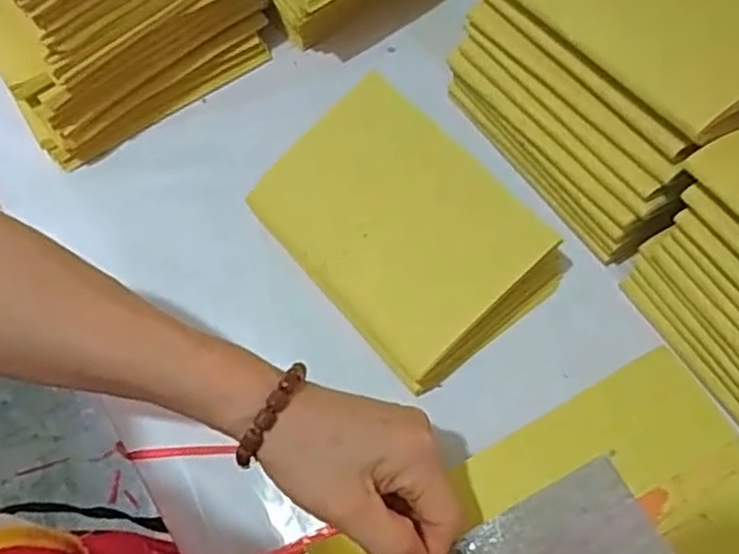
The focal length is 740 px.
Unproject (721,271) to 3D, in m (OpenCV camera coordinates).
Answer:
(0.178, -0.003, 0.375)

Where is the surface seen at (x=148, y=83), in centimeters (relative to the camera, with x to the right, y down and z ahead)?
(-14.4, -12.6, 48.2)

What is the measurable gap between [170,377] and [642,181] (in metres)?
0.258

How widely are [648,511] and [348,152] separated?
10.08 inches

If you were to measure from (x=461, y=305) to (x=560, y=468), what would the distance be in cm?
9.9

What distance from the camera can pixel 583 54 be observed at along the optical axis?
391 mm

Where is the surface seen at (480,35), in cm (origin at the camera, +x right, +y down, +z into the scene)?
(6.7, -14.5, 44.5)

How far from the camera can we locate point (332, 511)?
0.308 m

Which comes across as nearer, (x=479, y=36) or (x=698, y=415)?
(x=698, y=415)

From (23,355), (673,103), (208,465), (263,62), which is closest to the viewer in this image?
(23,355)

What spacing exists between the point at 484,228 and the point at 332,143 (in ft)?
0.350

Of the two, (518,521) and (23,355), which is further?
(518,521)

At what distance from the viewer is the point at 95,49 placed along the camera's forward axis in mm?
437

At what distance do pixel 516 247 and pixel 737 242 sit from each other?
0.356ft

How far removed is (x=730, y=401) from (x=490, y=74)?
232mm

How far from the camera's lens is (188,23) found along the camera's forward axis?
0.471m

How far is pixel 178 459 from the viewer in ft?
1.361

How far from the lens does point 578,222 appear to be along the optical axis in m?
0.443

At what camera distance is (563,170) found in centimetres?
43.4

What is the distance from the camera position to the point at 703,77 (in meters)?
0.363

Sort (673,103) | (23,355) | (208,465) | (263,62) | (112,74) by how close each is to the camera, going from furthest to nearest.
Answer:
1. (263,62)
2. (112,74)
3. (208,465)
4. (673,103)
5. (23,355)

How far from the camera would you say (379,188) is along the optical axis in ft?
1.438
